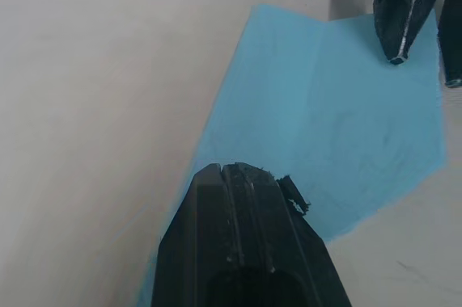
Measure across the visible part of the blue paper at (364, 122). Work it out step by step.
Real span ≈ 7.5 cm
Opposite edges: (225, 78), (443, 147)
Span in pixels = sqrt((443 - 225)^2 + (147 - 78)^2) = 229 px
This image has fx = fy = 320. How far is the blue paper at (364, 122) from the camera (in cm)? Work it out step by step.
Depth = focal length * real span / span in pixels = 320 * 7.5 / 229 = 10.5 cm
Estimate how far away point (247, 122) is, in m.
0.108
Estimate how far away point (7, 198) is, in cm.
9.9
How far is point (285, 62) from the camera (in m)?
0.120
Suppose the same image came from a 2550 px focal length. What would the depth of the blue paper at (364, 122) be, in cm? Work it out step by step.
Depth = focal length * real span / span in pixels = 2550 * 7.5 / 229 = 83.5 cm
